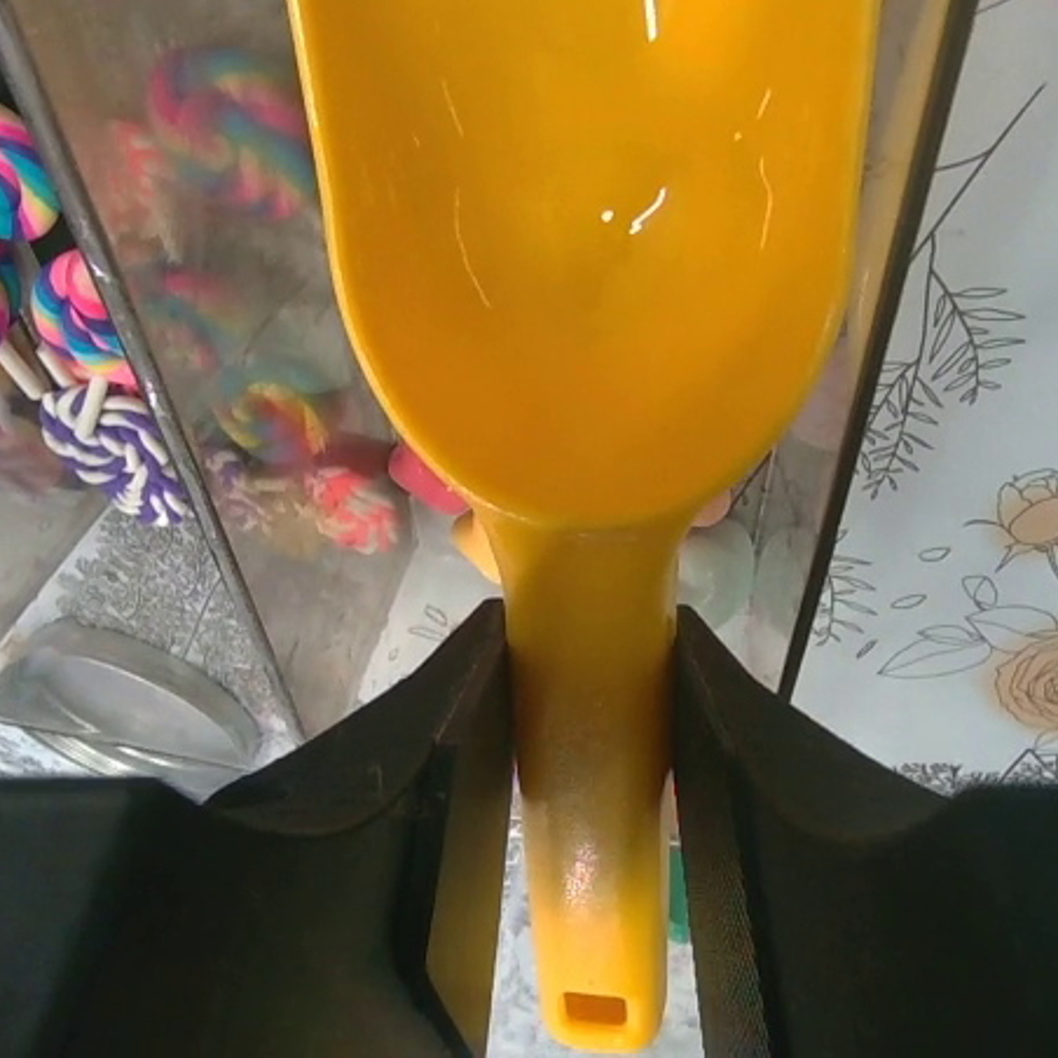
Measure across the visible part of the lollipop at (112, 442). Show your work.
Actual size ~ 3.7 cm
Edges: (61, 391), (185, 515)
Size in the image = sqrt((185 - 61)**2 + (515 - 391)**2) = 175 px
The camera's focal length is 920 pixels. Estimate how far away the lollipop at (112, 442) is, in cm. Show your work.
Depth = focal length * actual size / size in the image = 920 * 3.7 / 175 = 19.5 cm
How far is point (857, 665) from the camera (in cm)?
21.4
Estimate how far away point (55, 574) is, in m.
0.26
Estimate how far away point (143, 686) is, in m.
0.29
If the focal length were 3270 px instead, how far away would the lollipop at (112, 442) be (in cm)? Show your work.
Depth = focal length * actual size / size in the image = 3270 * 3.7 / 175 = 69.1 cm
